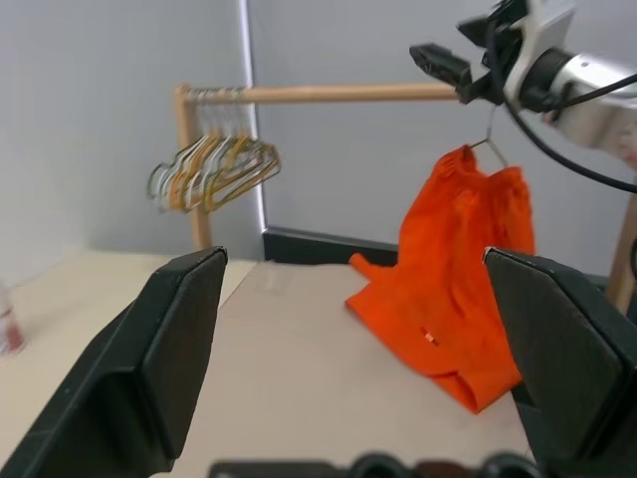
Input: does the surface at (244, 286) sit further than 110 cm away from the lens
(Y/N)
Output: N
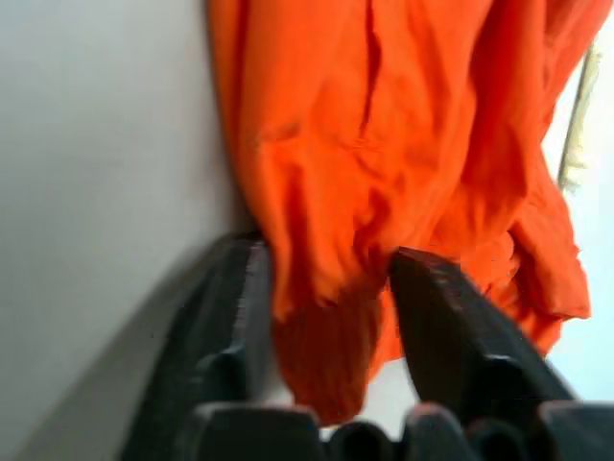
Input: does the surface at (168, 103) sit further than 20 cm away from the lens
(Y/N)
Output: N
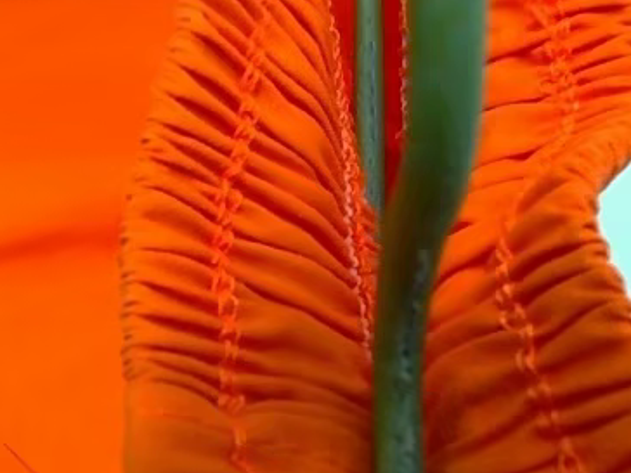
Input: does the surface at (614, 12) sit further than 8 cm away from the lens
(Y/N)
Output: Y
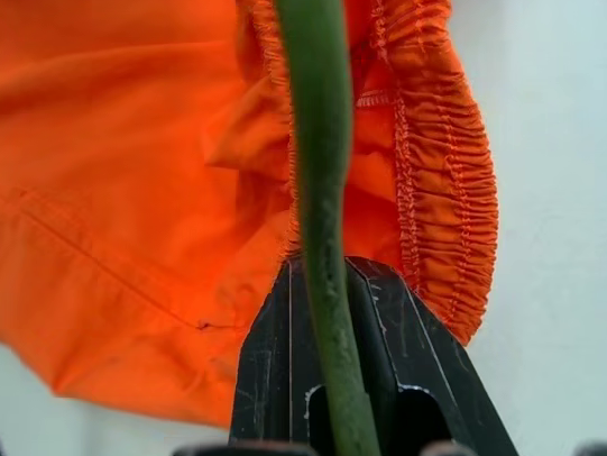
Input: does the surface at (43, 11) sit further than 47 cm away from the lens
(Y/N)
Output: N
